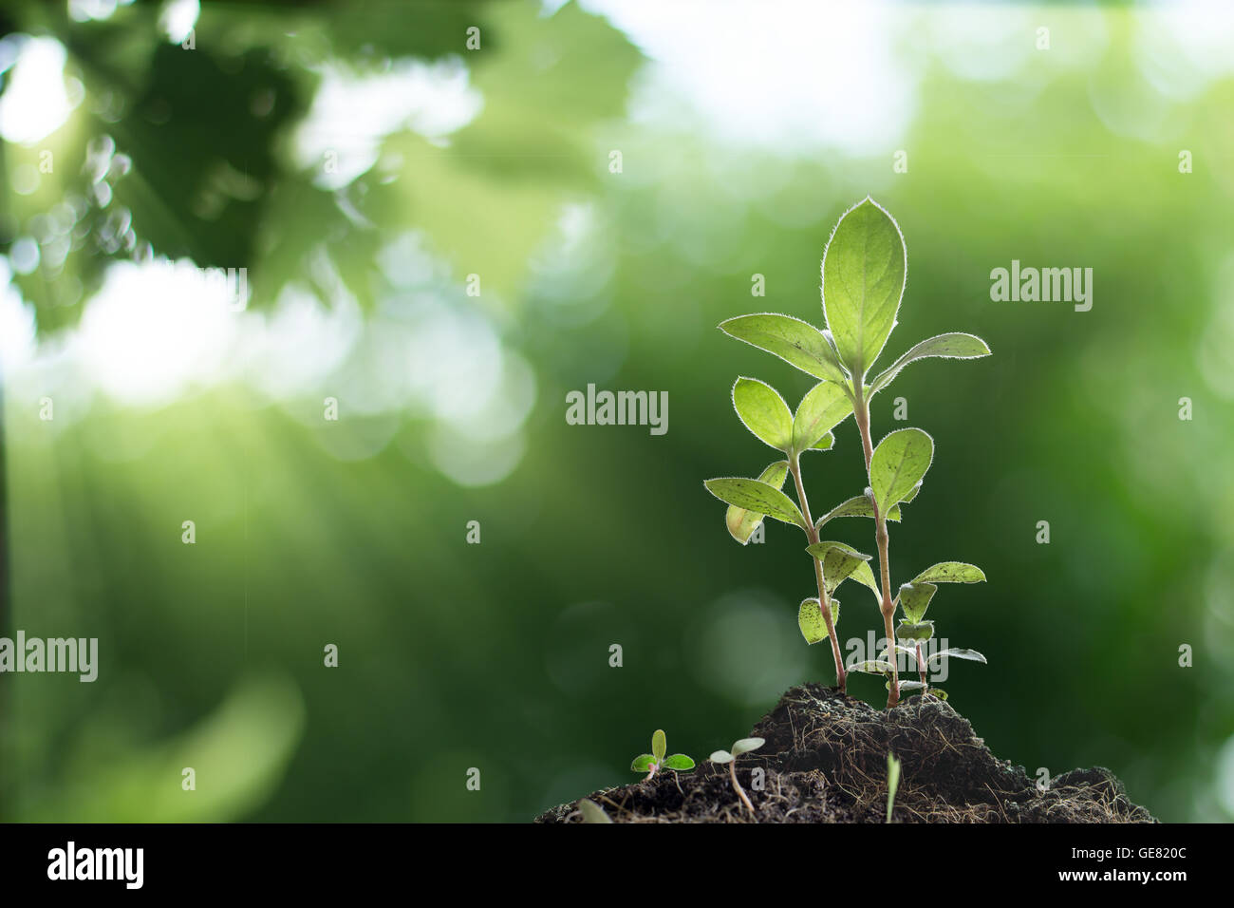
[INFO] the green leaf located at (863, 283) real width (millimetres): 16
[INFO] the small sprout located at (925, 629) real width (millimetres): 21
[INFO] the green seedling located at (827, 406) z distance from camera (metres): 0.20
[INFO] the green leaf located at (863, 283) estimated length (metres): 0.04
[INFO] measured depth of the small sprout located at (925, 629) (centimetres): 19
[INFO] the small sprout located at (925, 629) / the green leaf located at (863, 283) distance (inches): 3
